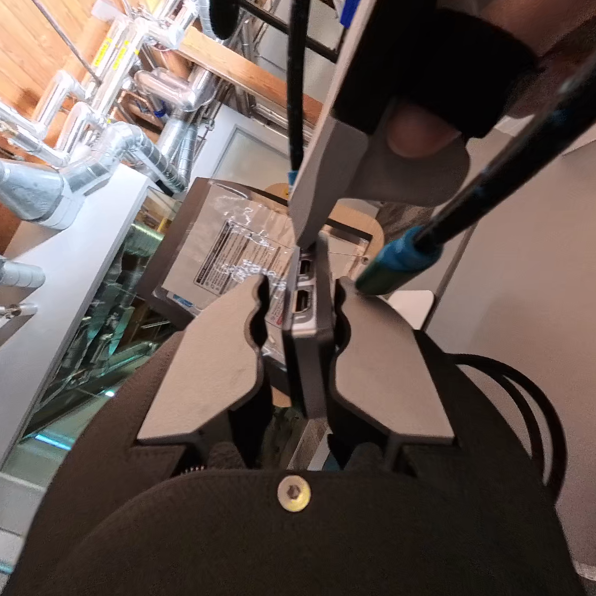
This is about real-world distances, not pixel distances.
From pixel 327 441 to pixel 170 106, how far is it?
413.6 centimetres

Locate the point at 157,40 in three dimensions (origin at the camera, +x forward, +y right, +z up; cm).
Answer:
(241.8, -119.2, 220.0)

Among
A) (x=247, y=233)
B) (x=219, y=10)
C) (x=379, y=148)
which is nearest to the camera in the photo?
(x=379, y=148)

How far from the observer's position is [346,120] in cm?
8.4

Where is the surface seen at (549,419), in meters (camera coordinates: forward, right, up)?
(0.218, 0.199, -0.096)

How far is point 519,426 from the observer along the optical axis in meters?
0.24

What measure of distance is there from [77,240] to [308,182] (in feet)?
10.48

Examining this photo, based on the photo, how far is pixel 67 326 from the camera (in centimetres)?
256.9

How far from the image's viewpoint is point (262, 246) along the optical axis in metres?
0.48

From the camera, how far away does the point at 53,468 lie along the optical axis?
2759 millimetres

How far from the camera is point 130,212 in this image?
2.62 m

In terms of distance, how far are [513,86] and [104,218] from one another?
3.16m

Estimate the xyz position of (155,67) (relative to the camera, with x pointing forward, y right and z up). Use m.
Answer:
(3.042, -1.521, 2.484)

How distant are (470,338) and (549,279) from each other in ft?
0.34

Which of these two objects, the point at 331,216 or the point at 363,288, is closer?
the point at 363,288

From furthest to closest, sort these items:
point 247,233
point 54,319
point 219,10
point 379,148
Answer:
point 54,319 > point 219,10 > point 247,233 > point 379,148

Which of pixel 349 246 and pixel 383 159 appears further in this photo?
pixel 349 246

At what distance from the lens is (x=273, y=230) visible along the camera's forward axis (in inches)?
18.92

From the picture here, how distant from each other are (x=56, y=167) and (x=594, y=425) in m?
3.20

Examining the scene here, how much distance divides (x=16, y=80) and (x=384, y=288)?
355.0 cm

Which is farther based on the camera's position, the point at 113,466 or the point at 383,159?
the point at 383,159

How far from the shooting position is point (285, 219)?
478mm

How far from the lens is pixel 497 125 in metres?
0.42
